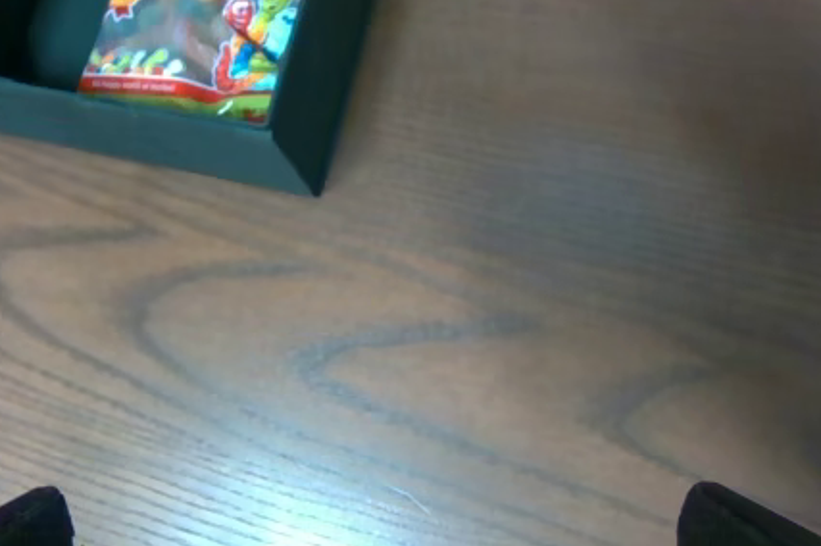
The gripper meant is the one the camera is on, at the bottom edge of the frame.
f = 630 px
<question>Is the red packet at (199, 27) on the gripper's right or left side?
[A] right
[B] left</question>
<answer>[B] left</answer>
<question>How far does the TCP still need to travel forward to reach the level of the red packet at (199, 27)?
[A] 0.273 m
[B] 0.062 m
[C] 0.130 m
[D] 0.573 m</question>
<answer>[A] 0.273 m</answer>
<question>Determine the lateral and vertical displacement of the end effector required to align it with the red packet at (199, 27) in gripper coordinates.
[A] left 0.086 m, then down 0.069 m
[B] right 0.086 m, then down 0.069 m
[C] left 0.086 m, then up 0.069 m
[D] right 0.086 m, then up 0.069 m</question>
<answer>[C] left 0.086 m, then up 0.069 m</answer>
